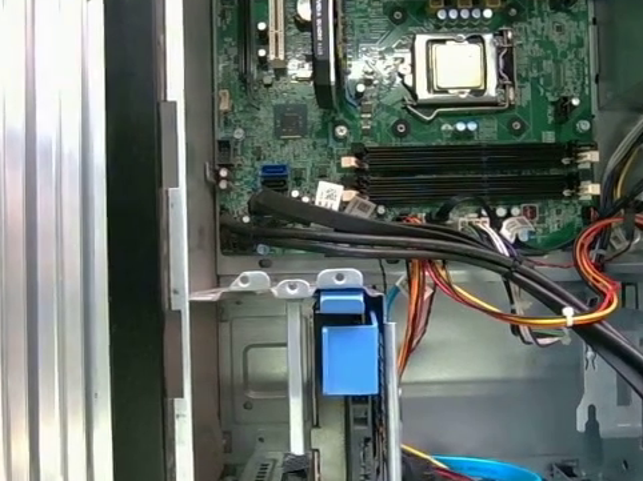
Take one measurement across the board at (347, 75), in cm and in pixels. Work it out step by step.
Physical size ≈ 24.6 cm
Edges: (216, 79), (590, 69)
Size in pixels = √((590 - 216)² + (79 - 69)²) = 374 px
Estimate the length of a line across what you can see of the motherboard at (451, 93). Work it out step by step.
Physical size ≈ 24.5 cm
Edges: (216, 93), (591, 93)
Size in pixels = 591 - 216 = 375 px
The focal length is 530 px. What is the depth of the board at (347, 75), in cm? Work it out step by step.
Depth = focal length · physical size / size in pixels = 530 · 24.6 / 374 = 34.9 cm
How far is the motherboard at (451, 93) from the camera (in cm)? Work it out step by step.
Depth = focal length · physical size / size in pixels = 530 · 24.5 / 375 = 34.6 cm
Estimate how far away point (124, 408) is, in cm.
18.4
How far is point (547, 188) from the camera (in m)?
0.336
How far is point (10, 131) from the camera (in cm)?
36.0
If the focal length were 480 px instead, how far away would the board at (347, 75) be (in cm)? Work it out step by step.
Depth = focal length · physical size / size in pixels = 480 · 24.6 / 374 = 31.6 cm
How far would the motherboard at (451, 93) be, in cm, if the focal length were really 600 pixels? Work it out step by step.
Depth = focal length · physical size / size in pixels = 600 · 24.5 / 375 = 39.2 cm
